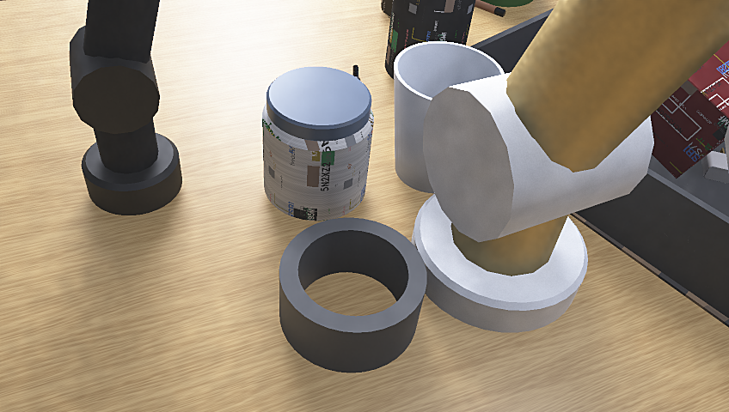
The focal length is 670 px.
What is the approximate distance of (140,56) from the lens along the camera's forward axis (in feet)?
1.516

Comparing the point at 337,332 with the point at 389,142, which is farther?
the point at 389,142

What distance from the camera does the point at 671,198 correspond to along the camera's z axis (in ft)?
1.662

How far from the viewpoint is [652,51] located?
308mm

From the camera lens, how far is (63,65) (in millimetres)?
677

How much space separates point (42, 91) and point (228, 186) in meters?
0.227

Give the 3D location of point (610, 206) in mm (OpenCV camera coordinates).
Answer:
(204, 0, 553)

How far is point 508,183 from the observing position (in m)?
0.388

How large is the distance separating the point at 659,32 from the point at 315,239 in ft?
0.862

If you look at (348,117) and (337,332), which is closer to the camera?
(337,332)

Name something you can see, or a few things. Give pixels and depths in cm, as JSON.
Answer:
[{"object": "charger", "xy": [715, 166], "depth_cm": 61.8}, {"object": "jar", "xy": [316, 142], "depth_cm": 49.2}]

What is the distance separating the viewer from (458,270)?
48.2cm

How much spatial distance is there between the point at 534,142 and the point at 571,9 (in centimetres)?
8.2

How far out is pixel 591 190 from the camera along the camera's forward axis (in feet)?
1.374

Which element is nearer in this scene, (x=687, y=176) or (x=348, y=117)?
(x=348, y=117)

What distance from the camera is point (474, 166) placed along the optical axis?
0.415 metres

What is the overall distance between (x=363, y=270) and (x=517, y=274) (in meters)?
0.116

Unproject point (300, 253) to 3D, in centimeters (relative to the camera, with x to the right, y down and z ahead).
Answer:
(-4.5, 3.3, 46.3)
